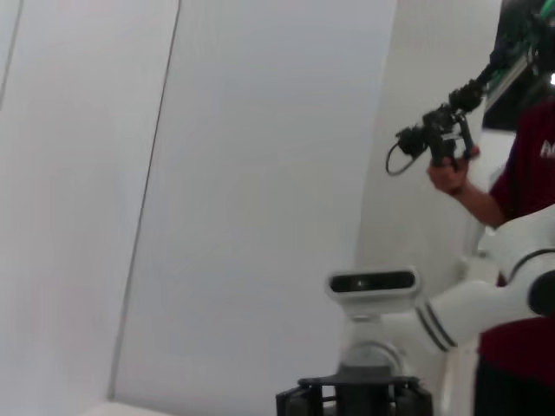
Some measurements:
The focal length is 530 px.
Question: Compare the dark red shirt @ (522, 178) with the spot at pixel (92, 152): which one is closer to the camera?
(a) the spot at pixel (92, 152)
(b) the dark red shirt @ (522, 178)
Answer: a

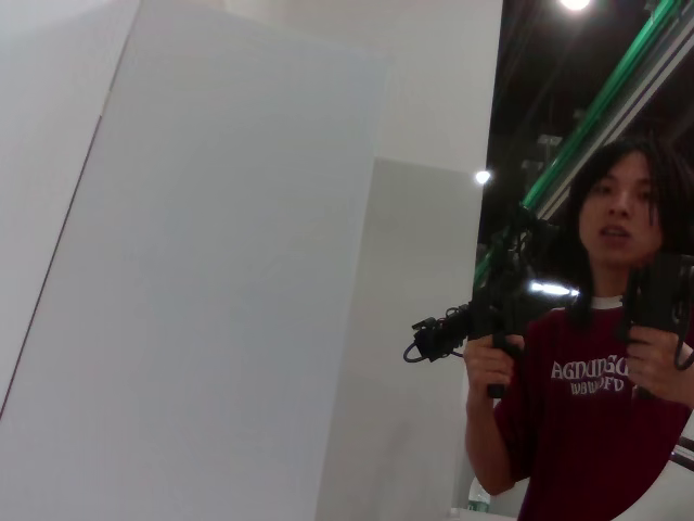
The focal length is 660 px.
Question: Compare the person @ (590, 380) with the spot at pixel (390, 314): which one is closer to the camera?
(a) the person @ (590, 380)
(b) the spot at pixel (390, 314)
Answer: a

